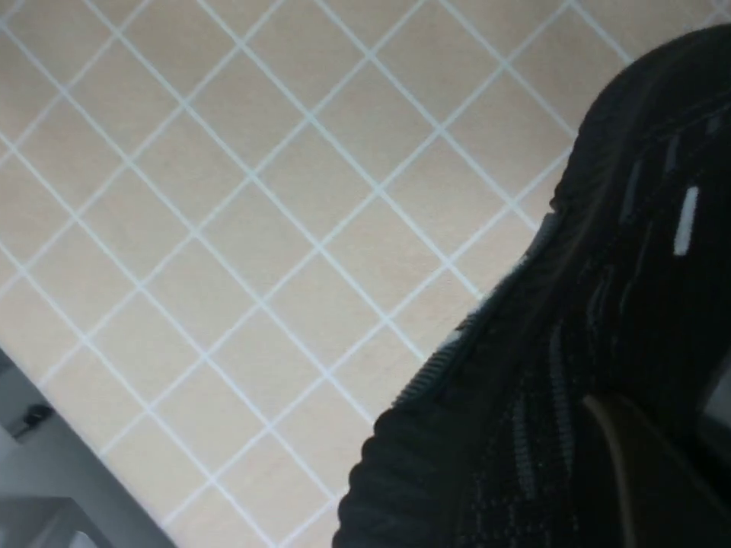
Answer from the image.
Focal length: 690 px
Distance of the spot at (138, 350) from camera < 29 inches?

Yes

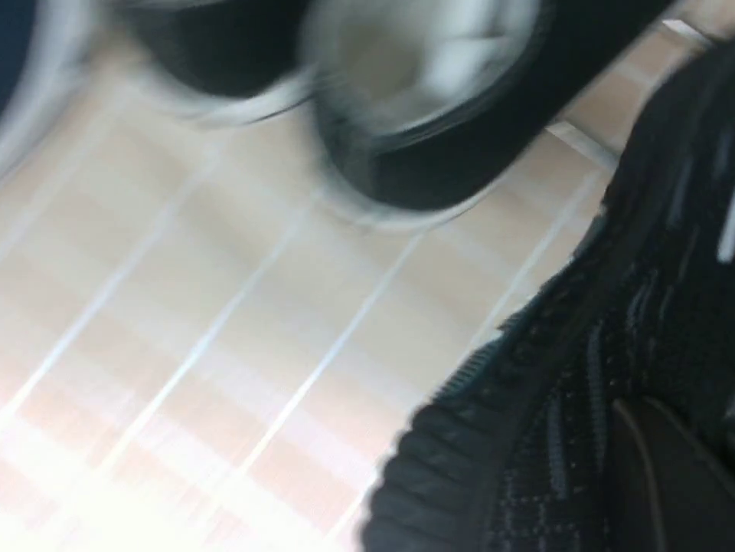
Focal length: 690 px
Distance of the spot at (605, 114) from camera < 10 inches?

No

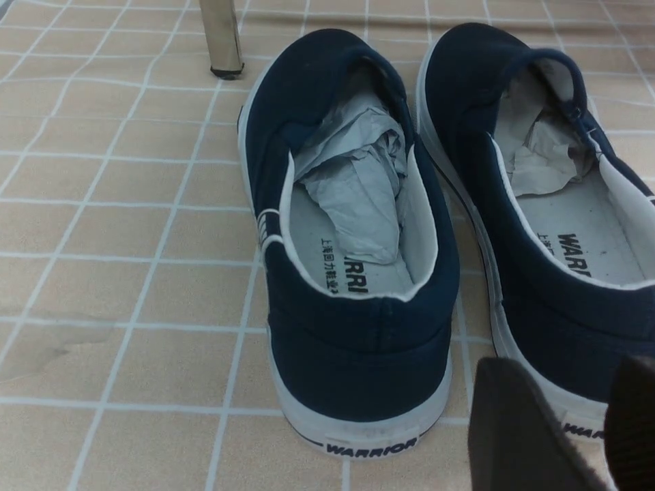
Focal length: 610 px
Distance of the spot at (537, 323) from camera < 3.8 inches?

No

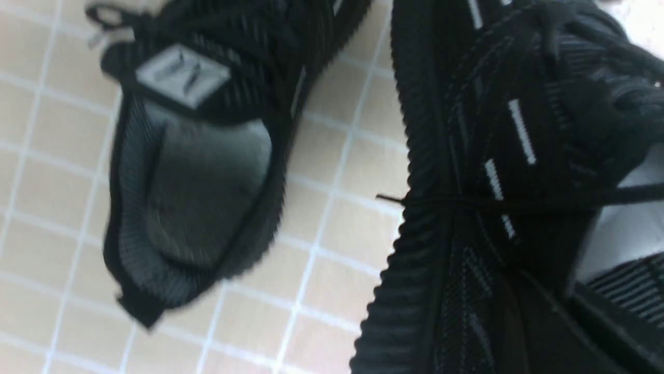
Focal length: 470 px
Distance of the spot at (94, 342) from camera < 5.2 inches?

No

